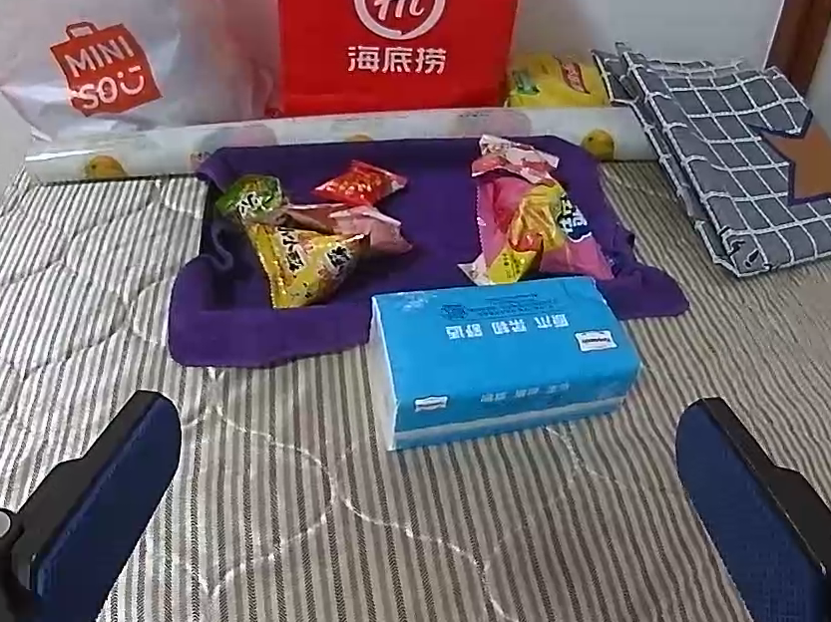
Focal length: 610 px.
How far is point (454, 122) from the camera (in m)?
0.59
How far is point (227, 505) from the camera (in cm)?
32.0
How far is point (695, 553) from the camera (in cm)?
31.4
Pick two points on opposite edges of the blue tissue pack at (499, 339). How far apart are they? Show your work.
True size: about 9.3 cm
Edges: (493, 286), (511, 430)
Size in the image = sqrt((511 - 493)^2 + (430 - 286)^2) = 145 px
